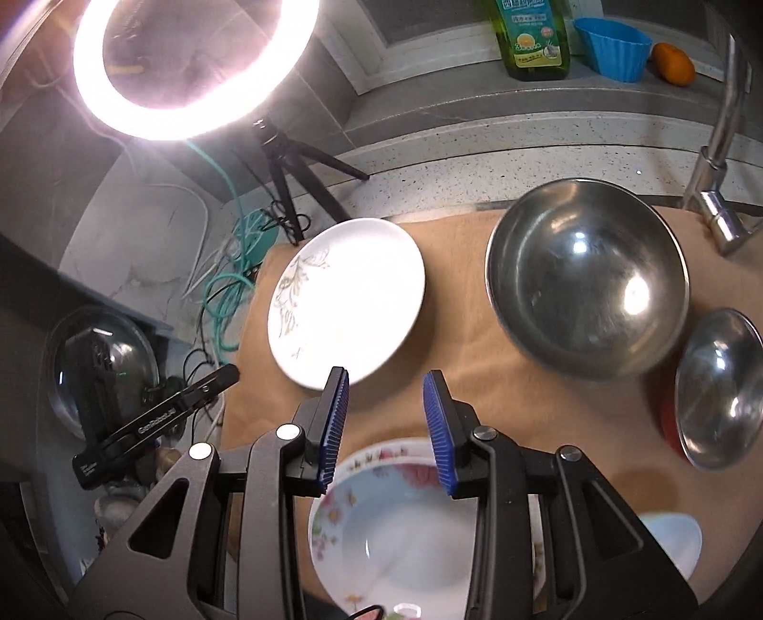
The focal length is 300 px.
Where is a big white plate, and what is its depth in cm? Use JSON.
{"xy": [345, 302], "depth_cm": 30.5}
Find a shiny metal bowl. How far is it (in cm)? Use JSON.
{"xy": [586, 274], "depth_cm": 17.9}
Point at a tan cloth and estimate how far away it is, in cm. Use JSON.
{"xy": [541, 409], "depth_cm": 18.3}
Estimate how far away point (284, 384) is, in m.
0.300
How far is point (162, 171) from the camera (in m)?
0.420
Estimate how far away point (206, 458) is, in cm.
6.0
